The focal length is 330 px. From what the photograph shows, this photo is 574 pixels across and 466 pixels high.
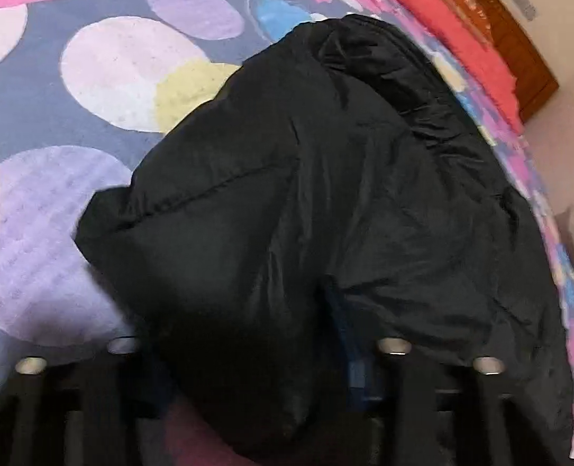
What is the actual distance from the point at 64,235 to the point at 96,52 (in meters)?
0.103

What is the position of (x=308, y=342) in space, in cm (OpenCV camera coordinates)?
(0.8, 3.8, 10.9)

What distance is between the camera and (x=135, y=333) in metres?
0.100

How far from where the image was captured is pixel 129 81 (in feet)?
0.451

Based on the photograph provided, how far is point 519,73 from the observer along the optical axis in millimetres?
1209

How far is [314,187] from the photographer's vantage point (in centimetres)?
14.0

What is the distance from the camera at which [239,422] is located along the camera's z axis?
3.86 inches

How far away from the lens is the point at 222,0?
0.724 ft

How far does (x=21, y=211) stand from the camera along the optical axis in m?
0.089

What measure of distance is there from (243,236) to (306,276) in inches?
1.12

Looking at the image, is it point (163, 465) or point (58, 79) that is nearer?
point (163, 465)

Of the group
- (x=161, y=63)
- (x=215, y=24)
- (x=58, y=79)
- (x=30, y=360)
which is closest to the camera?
(x=30, y=360)

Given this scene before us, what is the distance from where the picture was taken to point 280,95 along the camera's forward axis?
152 mm

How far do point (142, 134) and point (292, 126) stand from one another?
7.0 cm

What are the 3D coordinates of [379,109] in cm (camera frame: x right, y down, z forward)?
(6.0, -7.8, 19.4)

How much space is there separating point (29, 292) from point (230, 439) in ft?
0.286

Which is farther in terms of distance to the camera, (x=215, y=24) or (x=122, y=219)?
(x=215, y=24)

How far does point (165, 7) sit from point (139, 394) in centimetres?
23.2

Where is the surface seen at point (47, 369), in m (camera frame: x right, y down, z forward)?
(-0.058, 0.036, 0.060)

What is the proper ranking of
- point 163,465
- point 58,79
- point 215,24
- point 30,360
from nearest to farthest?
1. point 30,360
2. point 163,465
3. point 58,79
4. point 215,24

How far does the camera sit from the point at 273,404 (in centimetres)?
9.9

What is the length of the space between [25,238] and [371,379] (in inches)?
4.65

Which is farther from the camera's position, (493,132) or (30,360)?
(493,132)
